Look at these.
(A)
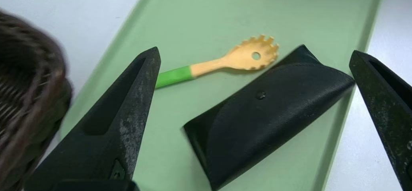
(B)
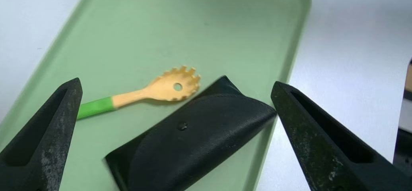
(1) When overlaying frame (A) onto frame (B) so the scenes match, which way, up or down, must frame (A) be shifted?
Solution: down
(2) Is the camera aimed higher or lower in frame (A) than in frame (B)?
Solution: lower
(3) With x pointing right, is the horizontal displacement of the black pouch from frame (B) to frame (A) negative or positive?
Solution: positive
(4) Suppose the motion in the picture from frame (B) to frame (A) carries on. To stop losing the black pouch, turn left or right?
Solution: right
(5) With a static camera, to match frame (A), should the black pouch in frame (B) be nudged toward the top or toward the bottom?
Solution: toward the top
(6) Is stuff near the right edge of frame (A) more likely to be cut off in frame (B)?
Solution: no
